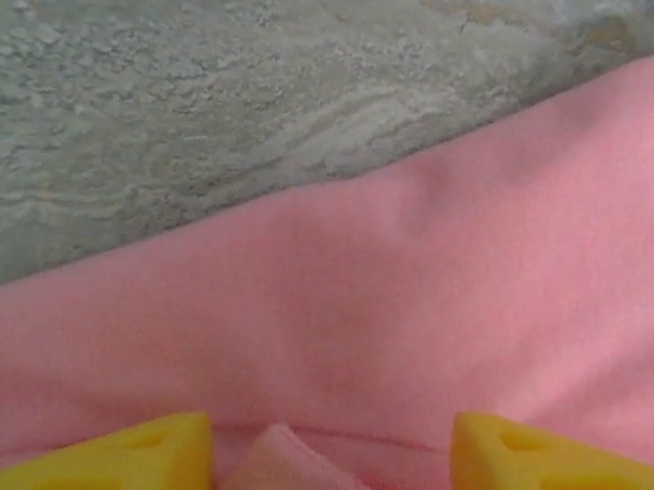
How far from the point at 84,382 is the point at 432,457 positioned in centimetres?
6.5

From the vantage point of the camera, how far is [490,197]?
0.113 meters

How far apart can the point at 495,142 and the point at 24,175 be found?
0.280ft

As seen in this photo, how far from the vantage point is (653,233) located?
121 mm

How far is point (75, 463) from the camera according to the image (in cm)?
7.4

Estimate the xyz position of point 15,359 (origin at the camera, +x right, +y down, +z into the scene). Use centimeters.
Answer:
(-5.2, 1.9, 9.7)

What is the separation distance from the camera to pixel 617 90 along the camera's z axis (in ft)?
0.380

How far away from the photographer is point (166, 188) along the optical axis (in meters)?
0.103

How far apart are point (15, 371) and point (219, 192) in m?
0.045

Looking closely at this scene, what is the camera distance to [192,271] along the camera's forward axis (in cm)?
10.3

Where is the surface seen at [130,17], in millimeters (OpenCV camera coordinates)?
(-34, -39, 99)

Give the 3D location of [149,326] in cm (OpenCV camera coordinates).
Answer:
(-3.1, 1.4, 10.2)

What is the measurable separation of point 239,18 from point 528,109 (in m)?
0.058

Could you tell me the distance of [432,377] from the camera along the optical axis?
11.3 centimetres

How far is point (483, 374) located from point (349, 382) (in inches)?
1.05

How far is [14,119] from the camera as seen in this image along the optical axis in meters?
0.096

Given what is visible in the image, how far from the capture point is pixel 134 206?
0.102 m

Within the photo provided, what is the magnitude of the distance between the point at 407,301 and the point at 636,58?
0.228ft
